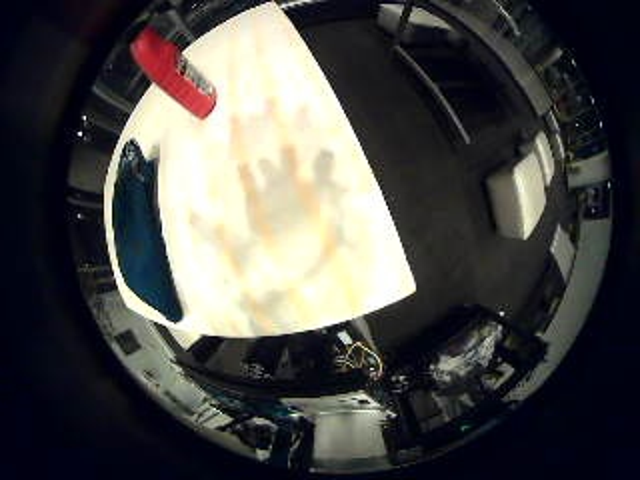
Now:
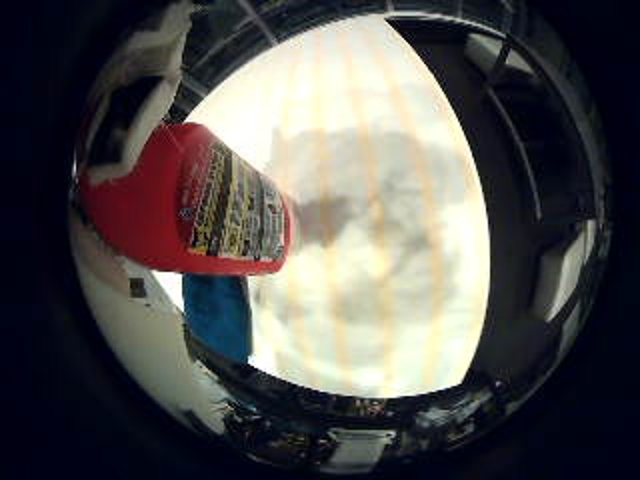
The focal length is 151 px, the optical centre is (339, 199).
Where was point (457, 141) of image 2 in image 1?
[297, 50]
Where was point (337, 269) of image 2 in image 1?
[209, 155]
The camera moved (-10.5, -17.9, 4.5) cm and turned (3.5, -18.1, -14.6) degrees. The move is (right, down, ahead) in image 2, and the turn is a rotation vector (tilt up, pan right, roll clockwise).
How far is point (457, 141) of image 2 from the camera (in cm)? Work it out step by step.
Same point in image 1: (297, 50)
Lens distortion: too large to triangulate
Depth by eye ≈ 16.6 cm
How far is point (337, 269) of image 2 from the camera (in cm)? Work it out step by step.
Same point in image 1: (209, 155)
Lens distortion: too large to triangulate
Depth by eye ≈ 18.1 cm
